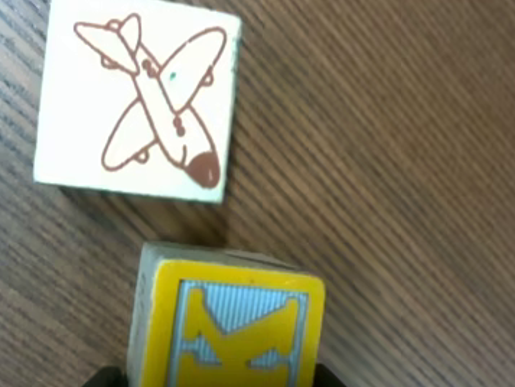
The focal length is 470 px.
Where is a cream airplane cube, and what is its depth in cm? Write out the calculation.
Pixel: (134, 124)
Edges: (44, 82), (233, 103)
Apparent span = √((233 − 44)² + (103 − 82)²) = 190 px
Actual span ≈ 2.9 cm
Distance = focal length × actual span / apparent span = 470 × 2.9 / 190 = 7.2 cm
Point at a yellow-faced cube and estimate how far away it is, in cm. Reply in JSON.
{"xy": [227, 309], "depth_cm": 7.8}
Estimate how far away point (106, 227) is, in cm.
10.2
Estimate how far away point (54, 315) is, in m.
0.100
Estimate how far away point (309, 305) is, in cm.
8.1
